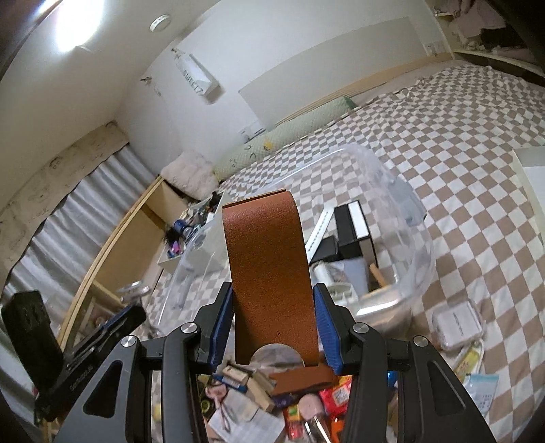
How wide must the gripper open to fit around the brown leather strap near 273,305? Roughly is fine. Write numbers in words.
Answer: forty-two millimetres
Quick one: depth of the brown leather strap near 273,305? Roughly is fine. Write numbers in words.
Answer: one hundred eight millimetres
